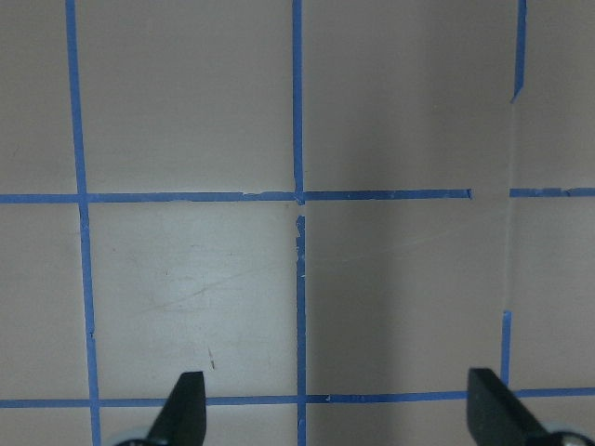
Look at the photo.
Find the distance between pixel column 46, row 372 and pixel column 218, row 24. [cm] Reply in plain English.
roughly 43.5 cm
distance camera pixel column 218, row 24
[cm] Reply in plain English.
That's 45.6 cm.
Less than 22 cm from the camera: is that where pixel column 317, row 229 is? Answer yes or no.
No.
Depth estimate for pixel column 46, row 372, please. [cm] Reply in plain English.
The camera is 49.4 cm from pixel column 46, row 372.
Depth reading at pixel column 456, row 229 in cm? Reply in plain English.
Roughly 48.6 cm.
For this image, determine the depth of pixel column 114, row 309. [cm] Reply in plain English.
About 48.8 cm from the camera.
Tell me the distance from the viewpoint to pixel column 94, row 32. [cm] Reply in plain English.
Close to 45.4 cm.
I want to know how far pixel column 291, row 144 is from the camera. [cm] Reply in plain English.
Close to 47.2 cm.
